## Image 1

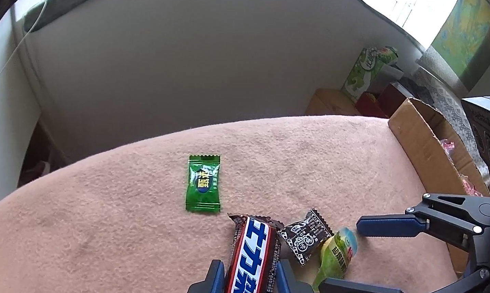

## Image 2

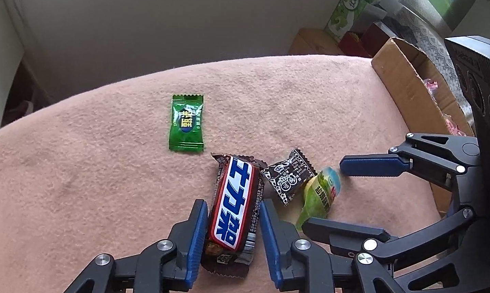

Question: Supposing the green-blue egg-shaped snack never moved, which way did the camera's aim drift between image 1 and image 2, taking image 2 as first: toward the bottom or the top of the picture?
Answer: the top

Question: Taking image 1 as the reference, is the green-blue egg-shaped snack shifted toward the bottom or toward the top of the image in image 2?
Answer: toward the top

